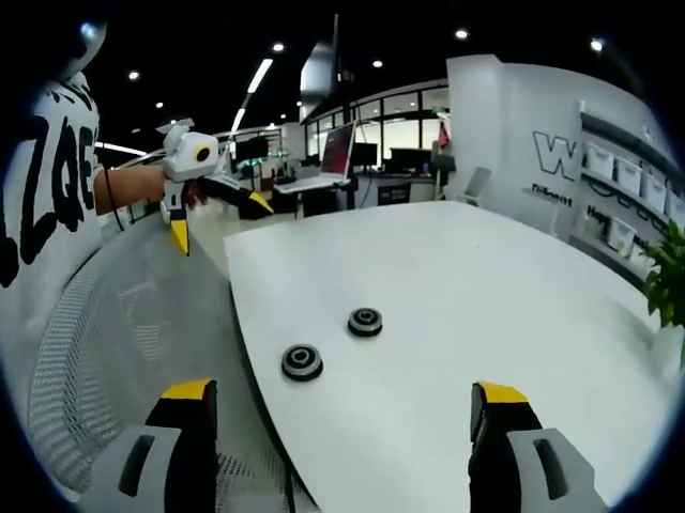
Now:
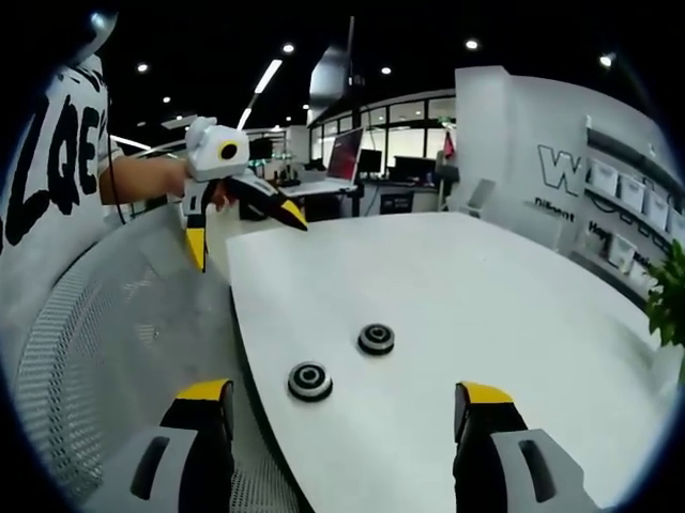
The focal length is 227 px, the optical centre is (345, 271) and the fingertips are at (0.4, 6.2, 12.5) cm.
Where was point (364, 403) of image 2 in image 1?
[353, 382]
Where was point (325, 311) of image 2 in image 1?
[317, 299]
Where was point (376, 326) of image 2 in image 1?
[364, 310]
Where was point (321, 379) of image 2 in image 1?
[311, 359]
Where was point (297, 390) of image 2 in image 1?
[289, 370]
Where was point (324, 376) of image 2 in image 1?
[315, 356]
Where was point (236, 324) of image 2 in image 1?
[235, 319]
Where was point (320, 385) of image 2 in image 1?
[310, 365]
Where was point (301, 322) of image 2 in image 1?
[294, 309]
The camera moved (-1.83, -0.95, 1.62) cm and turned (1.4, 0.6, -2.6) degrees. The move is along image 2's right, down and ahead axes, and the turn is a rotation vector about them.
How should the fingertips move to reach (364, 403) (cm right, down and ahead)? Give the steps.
Same point in image 1: (353, 382)
Lens distortion: too large to triangulate
Estimated depth: about 19.8 cm
Right of the camera: about 1.9 cm
Down from the camera: about 13.1 cm
From the fingertips = (right, down, depth) - fingertips = (1.9, 13.1, 19.8) - (0.4, 6.2, 12.5) = (1.5, 6.9, 7.3) cm
Between the fingers? no
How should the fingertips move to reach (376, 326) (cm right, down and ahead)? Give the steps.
Same point in image 1: (364, 310)
Lens distortion: small
With the camera's turn undone = (364, 310) rotated by (-1.4, -0.6, 2.6) degrees = (360, 316)
Disparity in x = 360 - 376 = -16 px
Pixels from centre = 360 - 345 = 15 px
Depth = (focal length * move right - pixels from centre * move ahead) / disparity = (227 * (-1.83) - 15 * 1.62) / (-16) = (-415.41 - 24.3) / (-16) = -439.71 / (-16) = 27.5 cm
Right of the camera: about 3.8 cm
Down from the camera: about 6.8 cm
From the fingertips = (right, down, depth) - fingertips = (3.8, 6.8, 27.5) - (0.4, 6.2, 12.5) = (3.4, 0.6, 15.0) cm
Between the fingers? no
